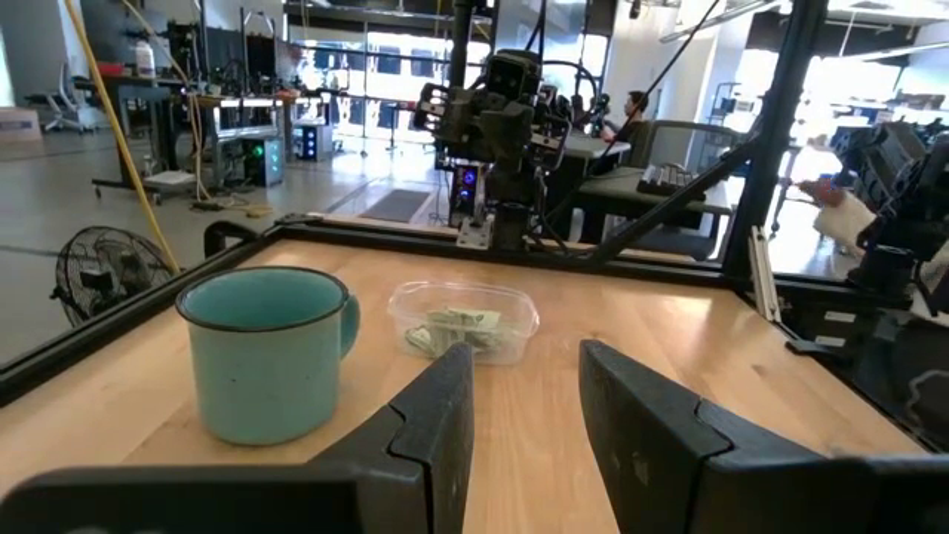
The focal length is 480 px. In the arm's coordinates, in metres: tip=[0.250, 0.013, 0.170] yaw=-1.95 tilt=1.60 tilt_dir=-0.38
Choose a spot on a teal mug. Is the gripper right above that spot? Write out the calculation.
Teal mug: pixel (269, 310)
Going straight down, the gripper lands: below the image
Gap right in the image ≈ -0.168 m
Gap up in the image ≈ 0.259 m
Image right, in the arm's axes = (cos(yaw), sin(yaw)) = (cos(-1.95), sin(-1.95)) = (-0.370, -0.929)
Image up, in the arm's axes = (-sin(yaw), cos(yaw)) = (0.929, -0.370)
Move = gap right · image right + gap up · image up = -0.168 · (-0.370, -0.929) + 0.259 · (0.929, -0.370) = (0.303, 0.060) m
Target = tip + move = (0.250, 0.013) + (0.303, 0.060) = (0.553, 0.073) m
Length of the move = √(0.303² + 0.060²) = 0.309 m
Lined up (within 0.02 m)? 0.309 ≥ 0.02, so no
